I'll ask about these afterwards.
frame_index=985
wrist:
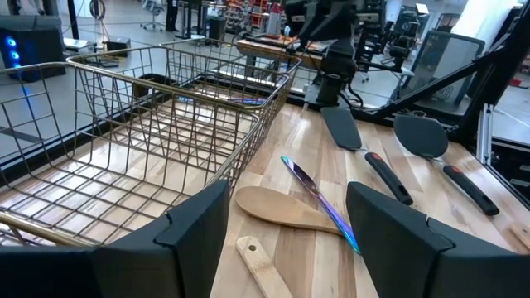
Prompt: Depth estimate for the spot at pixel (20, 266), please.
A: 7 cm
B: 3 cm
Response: B: 3 cm

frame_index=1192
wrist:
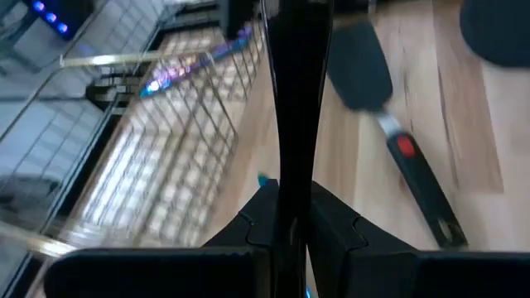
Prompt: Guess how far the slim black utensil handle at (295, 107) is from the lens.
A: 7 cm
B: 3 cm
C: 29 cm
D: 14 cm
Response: A: 7 cm

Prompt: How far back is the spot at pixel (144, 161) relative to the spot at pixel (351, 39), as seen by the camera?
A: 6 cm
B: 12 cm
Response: A: 6 cm

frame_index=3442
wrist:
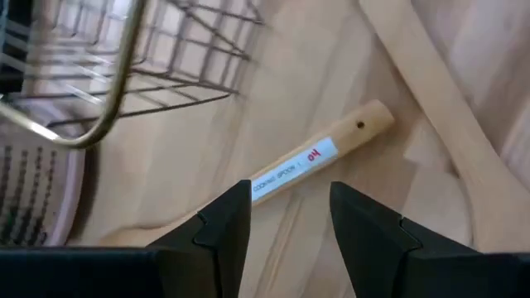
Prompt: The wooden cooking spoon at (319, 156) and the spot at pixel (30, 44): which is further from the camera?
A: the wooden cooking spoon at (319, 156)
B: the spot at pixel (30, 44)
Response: B: the spot at pixel (30, 44)

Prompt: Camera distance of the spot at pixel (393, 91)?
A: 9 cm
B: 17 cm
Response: B: 17 cm

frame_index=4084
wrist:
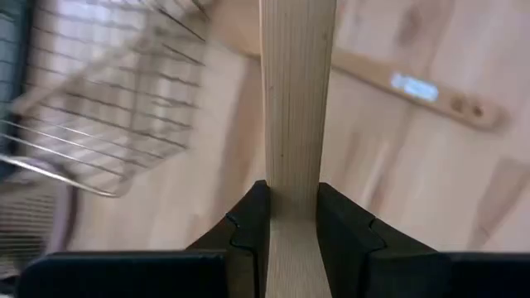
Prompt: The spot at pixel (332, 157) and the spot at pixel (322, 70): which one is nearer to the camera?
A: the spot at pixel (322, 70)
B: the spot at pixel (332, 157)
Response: A: the spot at pixel (322, 70)

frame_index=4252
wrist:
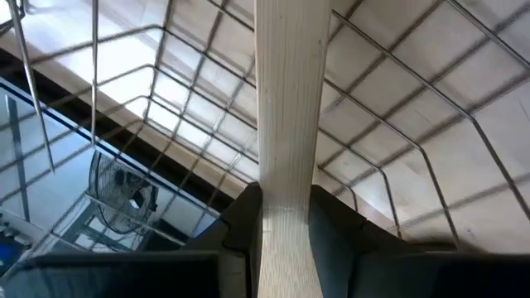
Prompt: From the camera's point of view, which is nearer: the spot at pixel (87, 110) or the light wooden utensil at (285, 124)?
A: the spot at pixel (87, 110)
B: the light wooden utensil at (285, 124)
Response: B: the light wooden utensil at (285, 124)

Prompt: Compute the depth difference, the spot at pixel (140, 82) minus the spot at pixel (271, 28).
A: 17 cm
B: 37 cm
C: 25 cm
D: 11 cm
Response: D: 11 cm

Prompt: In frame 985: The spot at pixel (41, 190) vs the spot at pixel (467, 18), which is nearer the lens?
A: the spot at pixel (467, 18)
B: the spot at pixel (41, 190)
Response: B: the spot at pixel (41, 190)

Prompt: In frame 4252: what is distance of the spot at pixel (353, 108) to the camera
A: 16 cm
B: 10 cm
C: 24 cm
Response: A: 16 cm

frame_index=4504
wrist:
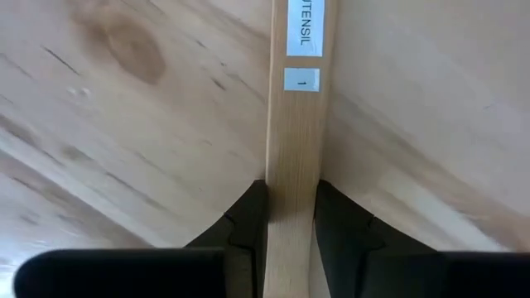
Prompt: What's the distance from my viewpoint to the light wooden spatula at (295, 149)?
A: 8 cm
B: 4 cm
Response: A: 8 cm

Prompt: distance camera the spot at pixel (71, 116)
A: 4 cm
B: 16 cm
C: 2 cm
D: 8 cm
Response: D: 8 cm

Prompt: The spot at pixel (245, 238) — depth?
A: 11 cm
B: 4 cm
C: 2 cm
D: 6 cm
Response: D: 6 cm

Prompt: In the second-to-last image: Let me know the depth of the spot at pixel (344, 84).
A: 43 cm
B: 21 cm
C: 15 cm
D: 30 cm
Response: C: 15 cm

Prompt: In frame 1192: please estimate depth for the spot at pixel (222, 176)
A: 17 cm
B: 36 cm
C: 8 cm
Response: B: 36 cm

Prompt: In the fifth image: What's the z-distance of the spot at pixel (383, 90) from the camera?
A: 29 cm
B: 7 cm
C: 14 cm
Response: C: 14 cm

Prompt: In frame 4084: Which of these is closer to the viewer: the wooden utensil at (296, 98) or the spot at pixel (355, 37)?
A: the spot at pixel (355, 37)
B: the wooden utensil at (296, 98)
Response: B: the wooden utensil at (296, 98)

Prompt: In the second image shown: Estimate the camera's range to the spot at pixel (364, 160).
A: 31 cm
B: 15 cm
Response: A: 31 cm

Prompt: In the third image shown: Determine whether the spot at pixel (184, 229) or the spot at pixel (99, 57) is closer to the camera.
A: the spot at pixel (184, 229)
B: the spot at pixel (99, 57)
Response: A: the spot at pixel (184, 229)

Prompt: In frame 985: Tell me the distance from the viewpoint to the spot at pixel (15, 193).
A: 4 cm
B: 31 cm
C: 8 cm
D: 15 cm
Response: B: 31 cm

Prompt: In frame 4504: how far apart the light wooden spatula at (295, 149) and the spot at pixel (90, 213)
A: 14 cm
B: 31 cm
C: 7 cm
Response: C: 7 cm

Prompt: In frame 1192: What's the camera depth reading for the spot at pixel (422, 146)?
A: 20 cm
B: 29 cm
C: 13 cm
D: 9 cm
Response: B: 29 cm

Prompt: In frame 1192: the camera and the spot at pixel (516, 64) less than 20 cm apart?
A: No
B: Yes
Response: A: No

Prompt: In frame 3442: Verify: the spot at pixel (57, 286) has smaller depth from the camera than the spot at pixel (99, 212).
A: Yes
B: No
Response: A: Yes

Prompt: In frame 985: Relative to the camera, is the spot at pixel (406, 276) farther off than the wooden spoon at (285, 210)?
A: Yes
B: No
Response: B: No

